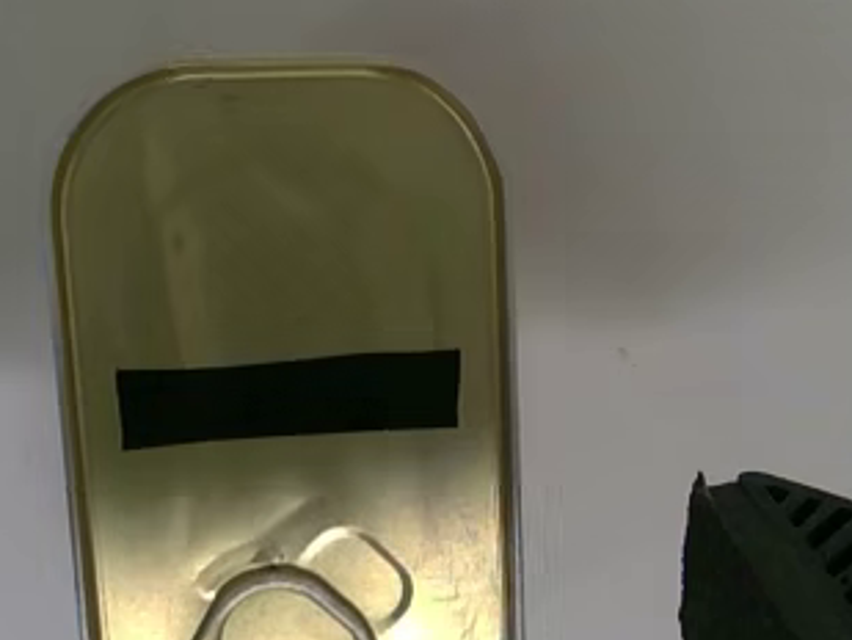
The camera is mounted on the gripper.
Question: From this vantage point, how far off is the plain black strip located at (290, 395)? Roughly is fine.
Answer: 14cm

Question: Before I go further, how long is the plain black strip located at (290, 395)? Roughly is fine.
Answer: 4cm

